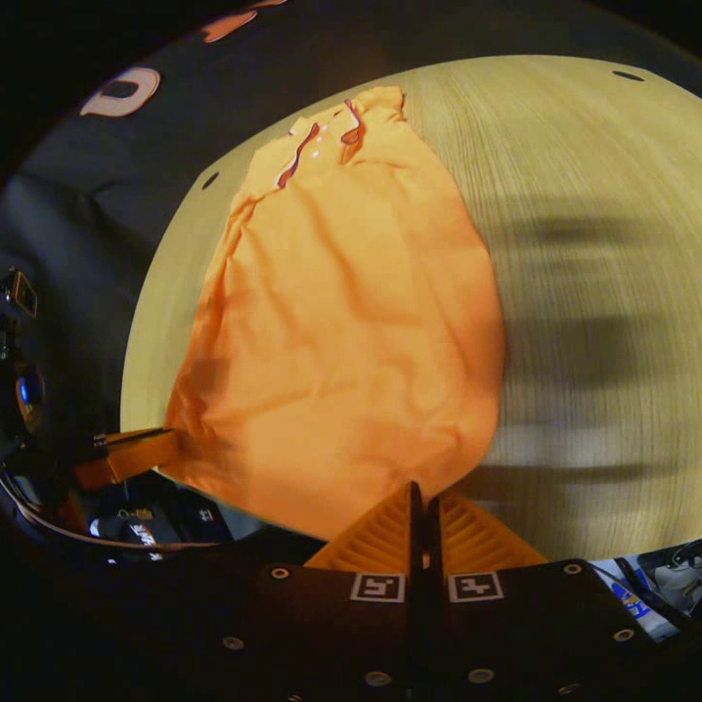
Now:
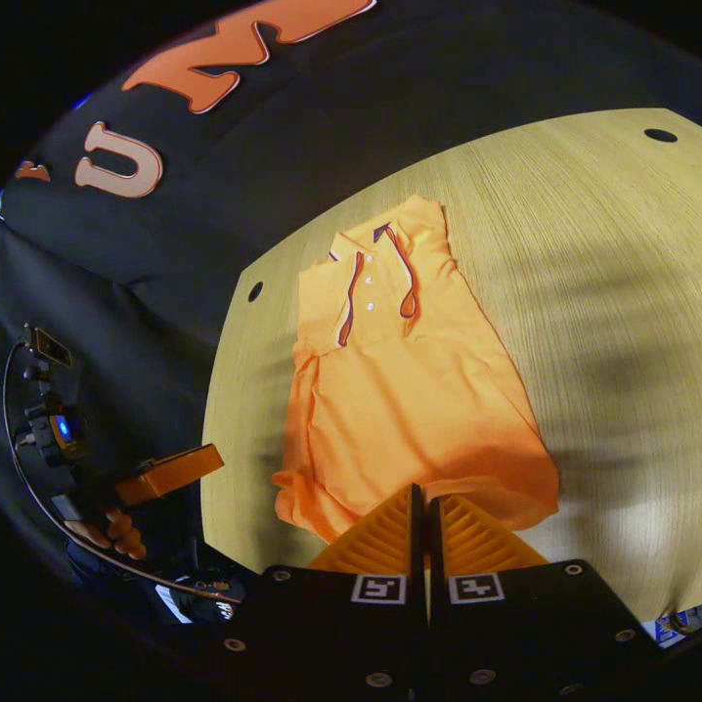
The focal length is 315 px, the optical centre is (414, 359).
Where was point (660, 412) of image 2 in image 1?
[605, 210]
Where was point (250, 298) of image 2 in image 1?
[204, 187]
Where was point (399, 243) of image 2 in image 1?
[356, 111]
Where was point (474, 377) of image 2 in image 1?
[403, 183]
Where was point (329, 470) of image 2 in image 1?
[239, 295]
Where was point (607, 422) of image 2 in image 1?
[545, 213]
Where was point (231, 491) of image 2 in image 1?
[147, 364]
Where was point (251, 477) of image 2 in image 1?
[167, 340]
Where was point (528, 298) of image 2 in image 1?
[467, 135]
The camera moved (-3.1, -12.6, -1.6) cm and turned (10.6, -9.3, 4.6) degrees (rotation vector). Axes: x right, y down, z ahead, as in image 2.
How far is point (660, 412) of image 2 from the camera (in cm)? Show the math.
In image 1: (605, 210)
Lens distortion: too large to triangulate
Estimated depth ~ 15.9 cm
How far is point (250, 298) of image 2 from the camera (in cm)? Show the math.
In image 1: (204, 187)
Lens distortion: too large to triangulate
Estimated depth ~ 58.3 cm
